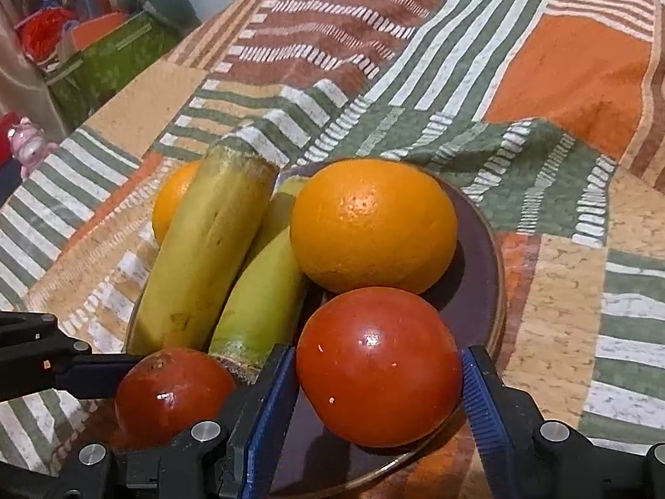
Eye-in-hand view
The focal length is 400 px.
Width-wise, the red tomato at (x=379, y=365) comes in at 4 cm.
